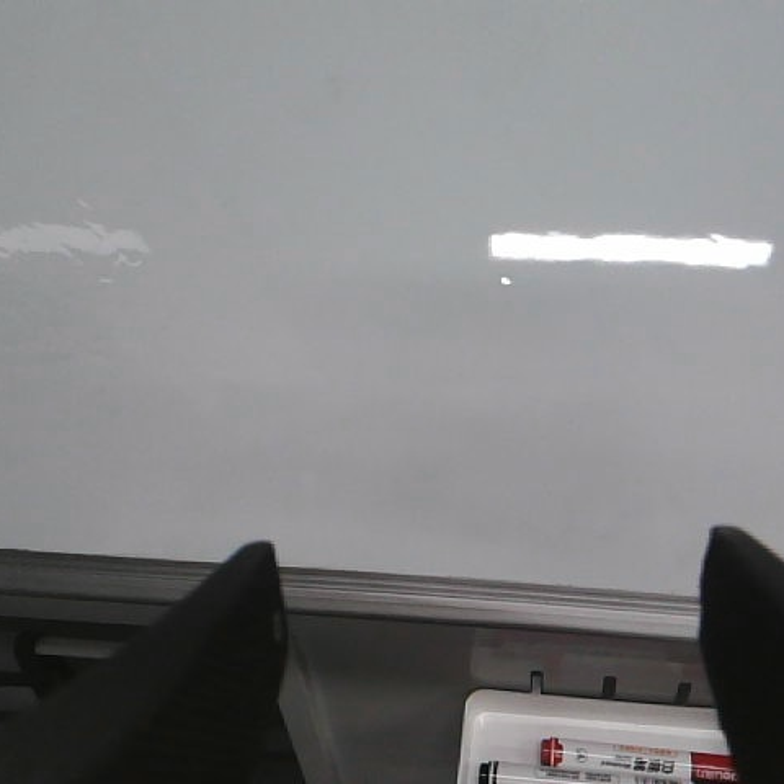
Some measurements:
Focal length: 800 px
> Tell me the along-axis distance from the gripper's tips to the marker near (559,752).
~23.4 centimeters
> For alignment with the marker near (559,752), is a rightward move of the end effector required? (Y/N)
Y
